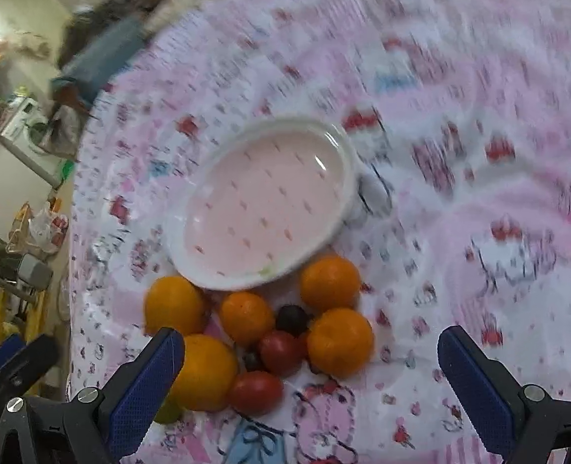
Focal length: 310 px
Range to the patterned sheet located at (x=523, y=120)? Don't guess: give 'N/A' if it isn't shown.
20.5 centimeters
I'm wondering how far point (x=365, y=119) is from point (x=257, y=36).
35.7 centimeters
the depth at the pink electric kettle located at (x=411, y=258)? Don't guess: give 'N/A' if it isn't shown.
N/A
If I drew a straight line from point (x=519, y=118) to point (x=201, y=119), how long would it be?
40.6 centimeters
If you measured from the camera, would the bare pink bowl located at (x=269, y=205) or point (x=408, y=162) be closer? Don't guess: give 'N/A' if it isn't shown.
point (x=408, y=162)
